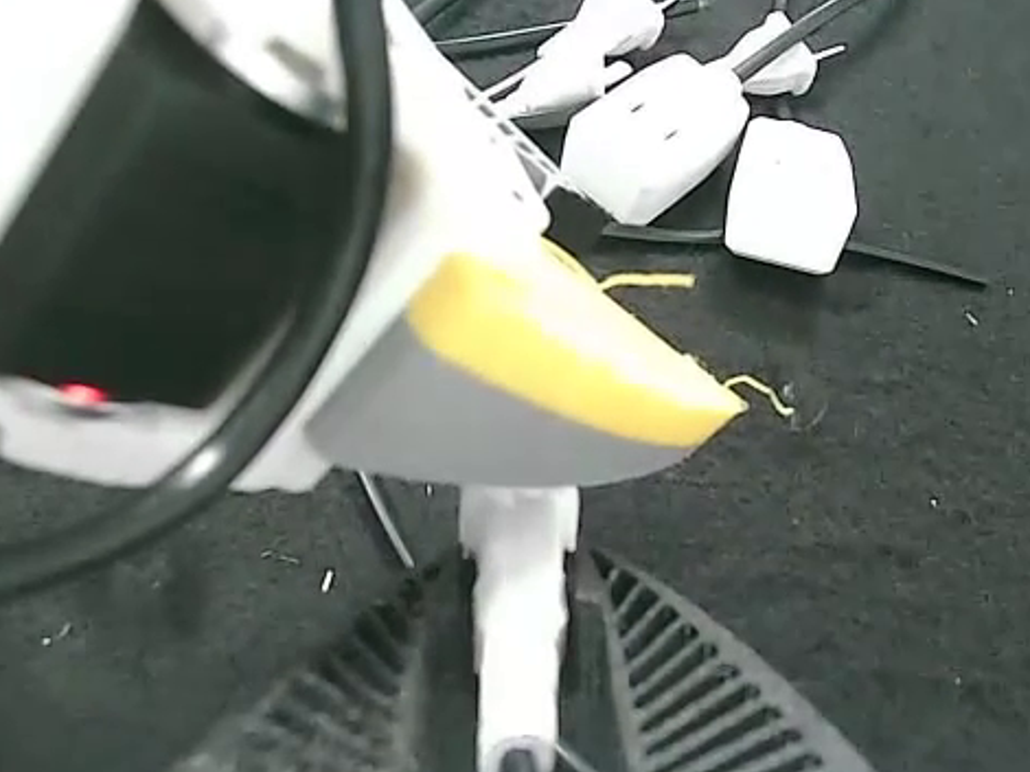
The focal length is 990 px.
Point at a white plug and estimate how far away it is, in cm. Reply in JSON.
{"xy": [794, 207], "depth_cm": 25.3}
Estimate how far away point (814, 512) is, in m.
0.232
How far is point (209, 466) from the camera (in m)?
0.087
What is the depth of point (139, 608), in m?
0.186
